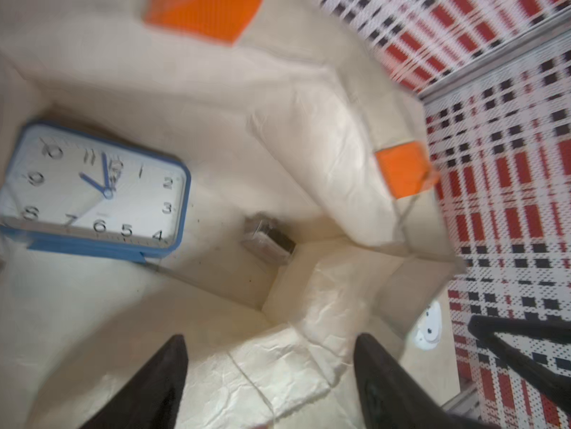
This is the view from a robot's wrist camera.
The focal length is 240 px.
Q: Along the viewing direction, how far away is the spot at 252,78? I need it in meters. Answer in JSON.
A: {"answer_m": 0.178}
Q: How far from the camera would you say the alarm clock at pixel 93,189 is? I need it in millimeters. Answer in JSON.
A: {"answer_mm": 219}
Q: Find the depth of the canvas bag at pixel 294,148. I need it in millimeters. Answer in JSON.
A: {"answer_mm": 207}
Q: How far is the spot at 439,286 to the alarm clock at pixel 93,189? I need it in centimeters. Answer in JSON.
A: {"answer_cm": 30.0}
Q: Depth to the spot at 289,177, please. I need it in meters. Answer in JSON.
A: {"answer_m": 0.241}
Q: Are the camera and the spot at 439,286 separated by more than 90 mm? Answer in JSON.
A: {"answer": true}
